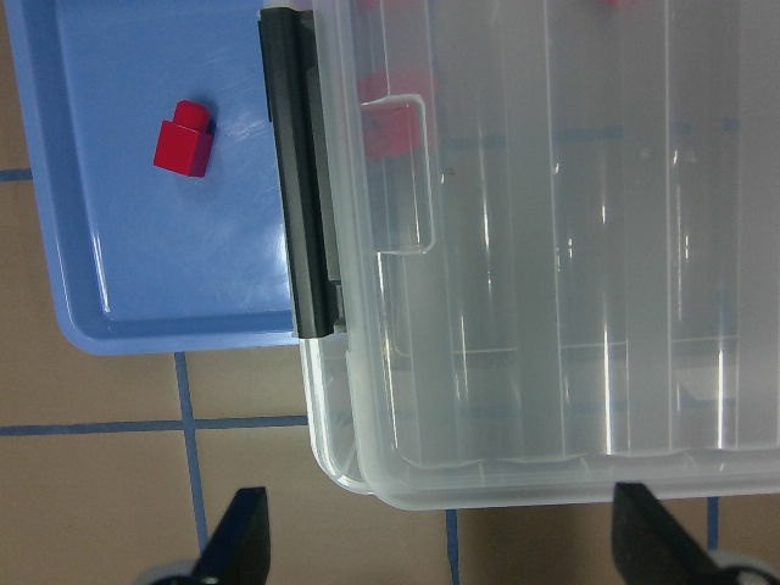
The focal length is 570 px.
[request] What's the distance from the claw tips to the red block at [185, 140]? In centimeters, please. No need to be exact. Write numbers in words.
[reply] thirty-eight centimetres
